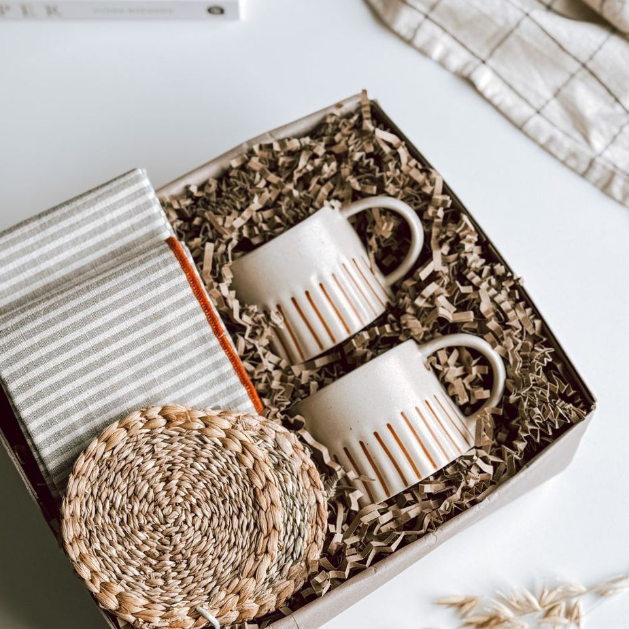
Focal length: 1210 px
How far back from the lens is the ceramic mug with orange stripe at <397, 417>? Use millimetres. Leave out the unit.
591
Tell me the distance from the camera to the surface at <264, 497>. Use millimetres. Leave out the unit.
563
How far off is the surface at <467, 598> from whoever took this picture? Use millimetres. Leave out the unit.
650
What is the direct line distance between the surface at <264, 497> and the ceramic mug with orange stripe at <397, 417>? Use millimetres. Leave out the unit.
79
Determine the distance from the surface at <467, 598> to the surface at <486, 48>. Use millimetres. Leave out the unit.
322
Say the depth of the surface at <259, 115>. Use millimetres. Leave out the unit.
723
